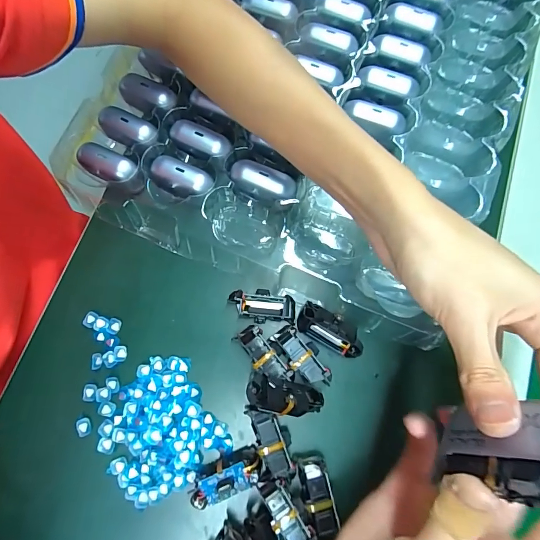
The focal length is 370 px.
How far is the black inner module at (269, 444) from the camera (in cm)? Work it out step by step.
Edge pixels: (264, 413), (283, 479)
Physical span: about 5.2 cm
Apparent span = sqrt((283 - 264)^2 + (479 - 413)^2) = 69 px
Depth = focal length * physical span / apparent span = 370 * 5.2 / 69 = 27.9 cm
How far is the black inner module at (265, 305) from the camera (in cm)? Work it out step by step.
Edge pixels: (228, 302), (295, 305)
Physical span: about 5.5 cm
Apparent span = sqrt((295 - 228)^2 + (305 - 302)^2) = 67 px
Depth = focal length * physical span / apparent span = 370 * 5.5 / 67 = 30.4 cm
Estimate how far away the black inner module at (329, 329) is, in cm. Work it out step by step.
Edge pixels: (298, 313), (363, 348)
Physical span: about 5.9 cm
Apparent span = sqrt((363 - 298)^2 + (348 - 313)^2) = 74 px
Depth = focal length * physical span / apparent span = 370 * 5.9 / 74 = 29.5 cm
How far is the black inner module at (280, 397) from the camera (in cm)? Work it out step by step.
Edge pixels: (246, 388), (322, 407)
Physical span: about 5.8 cm
Apparent span = sqrt((322 - 246)^2 + (407 - 388)^2) = 78 px
Depth = focal length * physical span / apparent span = 370 * 5.8 / 78 = 27.5 cm
